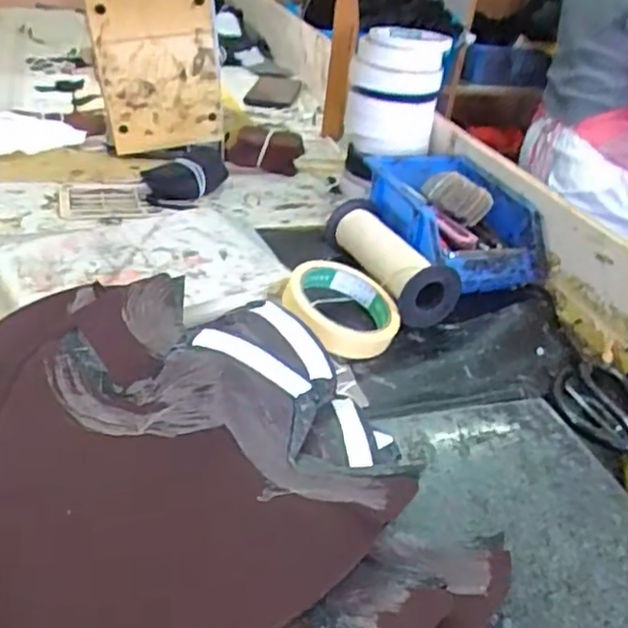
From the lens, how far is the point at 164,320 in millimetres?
415

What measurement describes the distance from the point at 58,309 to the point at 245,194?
1.291 feet

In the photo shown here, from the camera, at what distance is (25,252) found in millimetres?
530

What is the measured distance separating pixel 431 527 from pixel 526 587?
5.4cm

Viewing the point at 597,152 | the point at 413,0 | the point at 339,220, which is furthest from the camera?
the point at 413,0

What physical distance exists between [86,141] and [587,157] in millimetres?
1293

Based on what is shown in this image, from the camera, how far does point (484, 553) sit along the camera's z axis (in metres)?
0.329

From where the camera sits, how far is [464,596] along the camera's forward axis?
300mm

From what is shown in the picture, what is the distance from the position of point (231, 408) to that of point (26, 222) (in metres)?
0.410

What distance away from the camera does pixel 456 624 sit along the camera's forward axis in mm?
283

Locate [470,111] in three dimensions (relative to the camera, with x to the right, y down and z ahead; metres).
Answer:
(0.648, -0.840, 2.719)

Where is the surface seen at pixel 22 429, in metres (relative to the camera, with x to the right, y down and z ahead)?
(-0.144, 0.057, 0.325)

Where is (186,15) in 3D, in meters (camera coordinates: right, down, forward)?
(-0.148, -0.345, 0.759)

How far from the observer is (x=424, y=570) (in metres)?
0.308

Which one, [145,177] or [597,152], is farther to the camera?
[597,152]

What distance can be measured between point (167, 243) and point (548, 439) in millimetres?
348

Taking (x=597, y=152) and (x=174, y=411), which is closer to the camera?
(x=174, y=411)

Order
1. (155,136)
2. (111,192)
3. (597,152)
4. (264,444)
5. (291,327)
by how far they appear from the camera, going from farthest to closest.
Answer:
(597,152), (155,136), (111,192), (291,327), (264,444)

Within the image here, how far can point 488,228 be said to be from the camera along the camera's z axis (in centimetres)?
65.6

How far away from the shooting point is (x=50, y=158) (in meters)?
0.781

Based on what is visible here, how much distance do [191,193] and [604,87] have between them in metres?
1.393

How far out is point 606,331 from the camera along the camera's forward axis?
1.843ft
